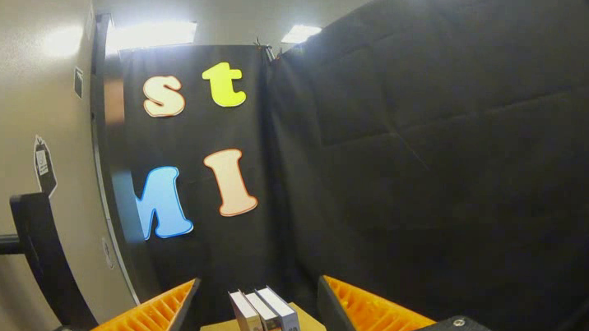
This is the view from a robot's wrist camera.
I'm trying to tell which is farther from the camera, the point at (351, 204) or the point at (289, 91). The point at (289, 91).
I'm trying to tell which is farther from the camera, the point at (363, 259) or the point at (203, 59). The point at (203, 59).
I'm trying to tell which is farther from the camera, the point at (392, 107) or the point at (144, 175). The point at (144, 175).
Find the depth of the point at (191, 57). 1076 millimeters.
